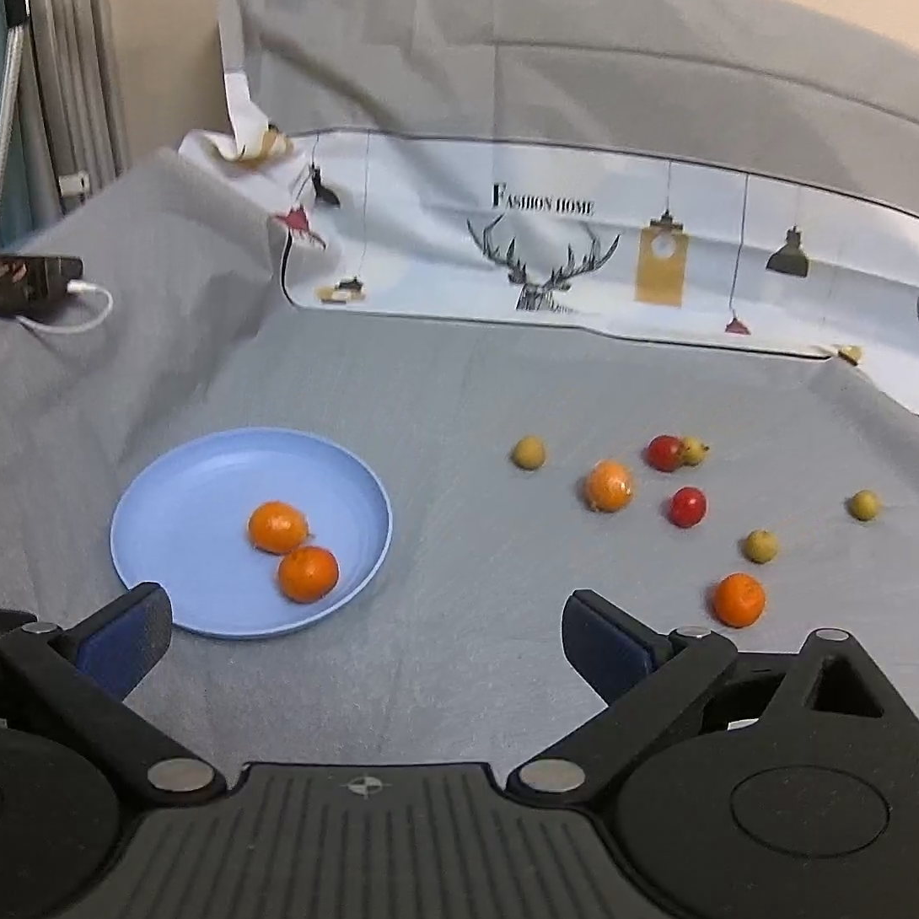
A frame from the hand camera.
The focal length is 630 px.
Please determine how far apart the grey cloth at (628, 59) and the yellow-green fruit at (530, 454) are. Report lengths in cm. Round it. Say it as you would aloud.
fifty centimetres

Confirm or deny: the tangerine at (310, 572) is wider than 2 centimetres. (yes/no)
yes

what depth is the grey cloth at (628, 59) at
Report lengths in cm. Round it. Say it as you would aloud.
sixty centimetres

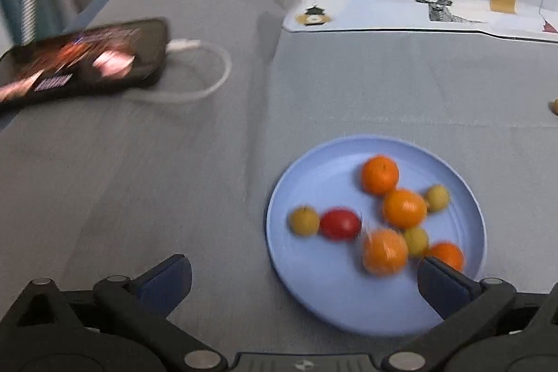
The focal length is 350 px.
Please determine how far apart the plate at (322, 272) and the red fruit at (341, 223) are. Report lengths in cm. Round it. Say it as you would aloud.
four centimetres

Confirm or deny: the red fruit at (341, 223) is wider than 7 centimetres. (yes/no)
no

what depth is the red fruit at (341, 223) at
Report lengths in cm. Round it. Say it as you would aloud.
twenty-nine centimetres

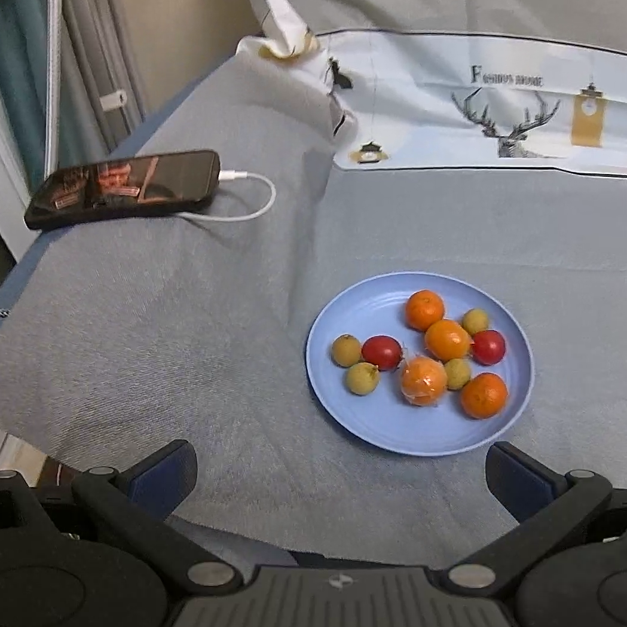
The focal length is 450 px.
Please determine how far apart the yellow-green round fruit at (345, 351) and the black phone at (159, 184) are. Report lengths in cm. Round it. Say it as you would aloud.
twenty-one centimetres

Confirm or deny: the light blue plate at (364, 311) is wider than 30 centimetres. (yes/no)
no

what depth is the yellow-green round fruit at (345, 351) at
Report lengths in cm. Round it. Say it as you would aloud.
thirty-nine centimetres

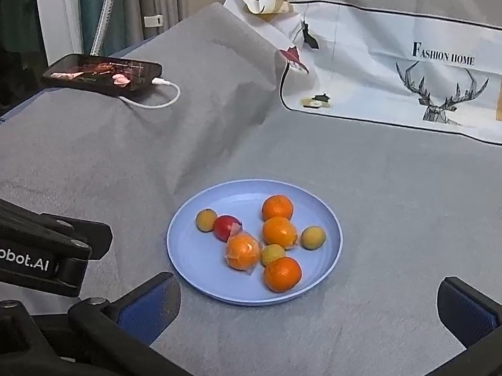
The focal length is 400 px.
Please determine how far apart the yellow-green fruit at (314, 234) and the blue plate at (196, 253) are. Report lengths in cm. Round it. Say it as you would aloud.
fourteen centimetres

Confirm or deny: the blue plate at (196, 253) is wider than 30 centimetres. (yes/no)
no

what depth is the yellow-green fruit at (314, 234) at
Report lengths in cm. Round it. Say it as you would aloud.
forty-six centimetres

